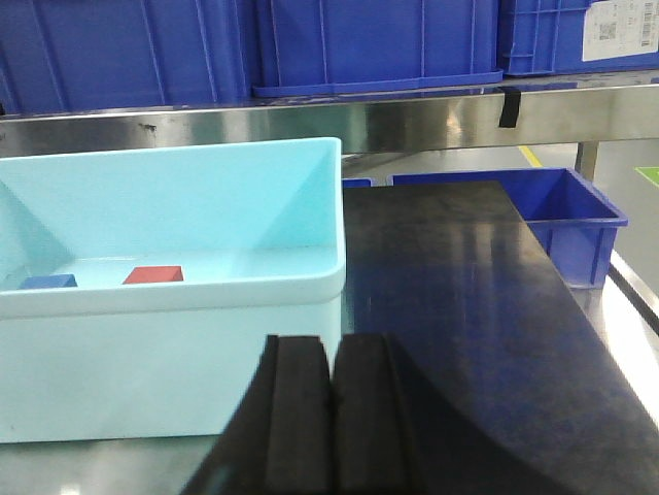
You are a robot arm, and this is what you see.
How far from the camera would you say the spot at pixel (174, 270) is? (in cm) Use a full sentence.
Along the camera's viewing axis, the spot at pixel (174, 270) is 36.3 centimeters out.
Tell me which of the bin at pixel (169, 339) and the spot at pixel (112, 123) sits nearer to the lens. Use a full sentence. Not visible? Then just say "null".
Out of the bin at pixel (169, 339) and the spot at pixel (112, 123), closest to the camera is the bin at pixel (169, 339).
From the camera, how far is the spot at pixel (269, 267)? (in cm) Use a full sentence.
The distance from the camera to the spot at pixel (269, 267) is 44.4 centimeters.
